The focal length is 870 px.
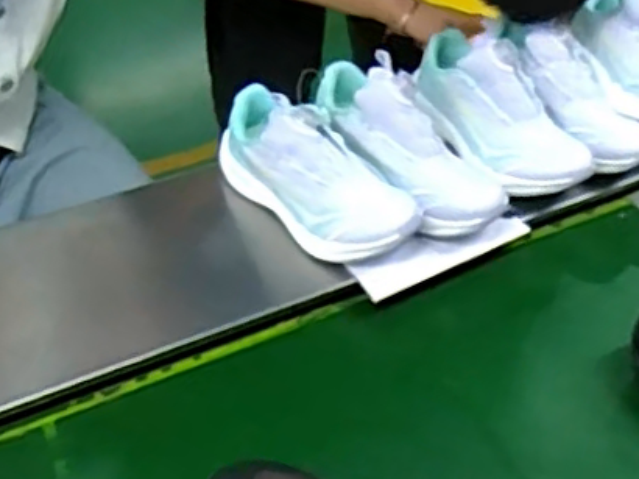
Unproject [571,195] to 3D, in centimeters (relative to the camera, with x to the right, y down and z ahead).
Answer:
(27.0, -4.7, 93.4)

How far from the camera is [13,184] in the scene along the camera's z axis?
3.370 feet

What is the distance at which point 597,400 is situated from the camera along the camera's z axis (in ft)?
2.594

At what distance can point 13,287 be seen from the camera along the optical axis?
900 mm

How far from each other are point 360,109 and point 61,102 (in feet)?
1.531

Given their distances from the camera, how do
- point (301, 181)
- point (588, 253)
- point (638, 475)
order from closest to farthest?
point (638, 475) → point (301, 181) → point (588, 253)

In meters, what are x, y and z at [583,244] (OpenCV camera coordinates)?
(0.278, 0.004, 0.922)

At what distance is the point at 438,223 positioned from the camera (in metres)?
0.849

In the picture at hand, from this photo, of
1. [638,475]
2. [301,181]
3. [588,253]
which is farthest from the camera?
[588,253]

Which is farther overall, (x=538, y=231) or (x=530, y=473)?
(x=538, y=231)

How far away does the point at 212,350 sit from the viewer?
81.7cm

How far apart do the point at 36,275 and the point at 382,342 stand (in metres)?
0.376

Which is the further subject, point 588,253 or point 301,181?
point 588,253

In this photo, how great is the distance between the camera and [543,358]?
0.834 metres

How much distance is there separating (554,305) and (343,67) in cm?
32.8

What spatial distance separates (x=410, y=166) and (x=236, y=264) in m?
0.235

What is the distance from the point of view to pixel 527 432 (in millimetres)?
771

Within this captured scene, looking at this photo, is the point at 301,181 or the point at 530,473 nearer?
the point at 530,473

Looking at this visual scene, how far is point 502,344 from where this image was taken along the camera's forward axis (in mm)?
844

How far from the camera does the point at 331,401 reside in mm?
783

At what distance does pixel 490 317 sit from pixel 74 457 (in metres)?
0.405

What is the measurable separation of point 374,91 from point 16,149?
0.449 metres

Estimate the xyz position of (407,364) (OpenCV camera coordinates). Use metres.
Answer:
(0.081, 0.114, 0.817)
